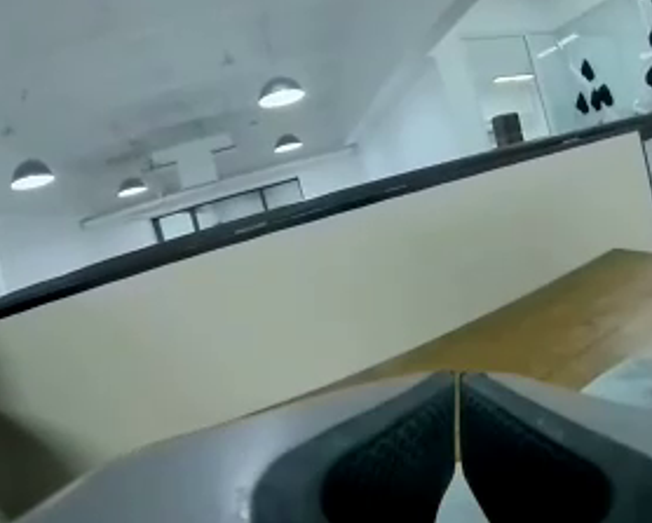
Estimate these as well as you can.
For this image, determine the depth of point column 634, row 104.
221.6 cm
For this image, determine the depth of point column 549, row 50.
289.9 cm
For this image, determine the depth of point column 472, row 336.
52.8 cm
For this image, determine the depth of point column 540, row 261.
57.6 cm
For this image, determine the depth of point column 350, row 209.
53.9 cm
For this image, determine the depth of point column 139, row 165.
529.6 cm
